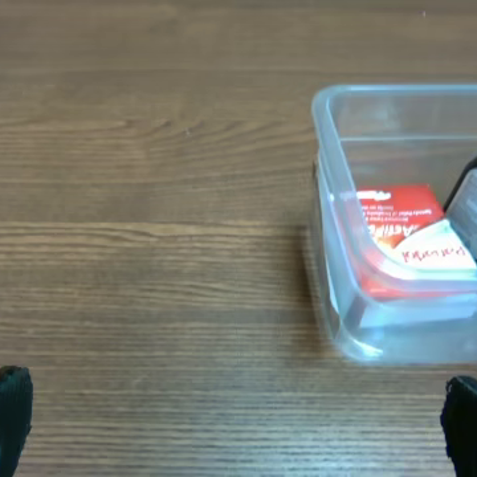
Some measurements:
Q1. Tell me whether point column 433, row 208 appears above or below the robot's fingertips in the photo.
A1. Above.

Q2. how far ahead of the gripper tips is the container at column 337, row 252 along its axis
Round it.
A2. Approximately 11 centimeters.

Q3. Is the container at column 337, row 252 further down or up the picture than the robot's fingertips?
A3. Up.

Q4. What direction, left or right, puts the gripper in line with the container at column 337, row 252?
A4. Right.

